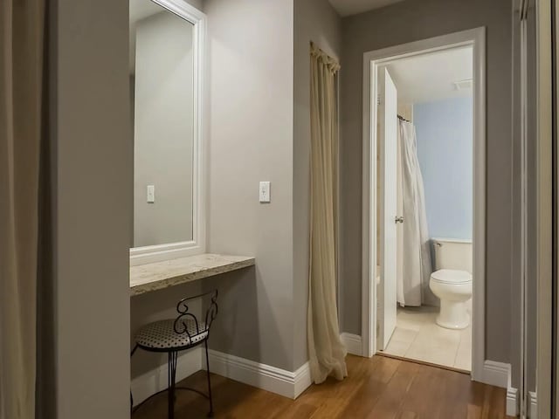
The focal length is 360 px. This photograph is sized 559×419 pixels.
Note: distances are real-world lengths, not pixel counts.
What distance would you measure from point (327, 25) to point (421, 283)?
3.03 meters

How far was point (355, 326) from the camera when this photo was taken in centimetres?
287

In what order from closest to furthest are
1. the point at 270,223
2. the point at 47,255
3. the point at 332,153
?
1. the point at 47,255
2. the point at 270,223
3. the point at 332,153

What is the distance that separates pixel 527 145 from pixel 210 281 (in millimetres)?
2004

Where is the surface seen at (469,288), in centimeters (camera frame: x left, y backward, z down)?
(-176, -333, 73)

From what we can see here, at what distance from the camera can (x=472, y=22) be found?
243cm

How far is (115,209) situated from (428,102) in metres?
4.38

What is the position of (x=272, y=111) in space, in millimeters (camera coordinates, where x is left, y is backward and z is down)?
(41, -2248, -615)

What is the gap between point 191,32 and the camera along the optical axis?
8.11 feet

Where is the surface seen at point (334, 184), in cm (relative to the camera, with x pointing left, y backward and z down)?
(-43, -277, -19)

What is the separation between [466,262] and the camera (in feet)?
13.4

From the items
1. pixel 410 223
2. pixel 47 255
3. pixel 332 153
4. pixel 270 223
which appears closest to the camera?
pixel 47 255

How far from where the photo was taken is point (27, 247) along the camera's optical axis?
970 millimetres

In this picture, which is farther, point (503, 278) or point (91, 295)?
point (503, 278)

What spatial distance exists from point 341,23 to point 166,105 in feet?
5.27

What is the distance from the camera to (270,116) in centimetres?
226

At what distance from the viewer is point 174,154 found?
2379 millimetres

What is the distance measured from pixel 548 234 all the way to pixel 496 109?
1678 millimetres

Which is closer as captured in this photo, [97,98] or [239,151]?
[97,98]

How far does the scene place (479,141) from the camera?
2406mm

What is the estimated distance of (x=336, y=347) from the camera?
2.46 m

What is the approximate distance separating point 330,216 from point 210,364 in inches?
53.2
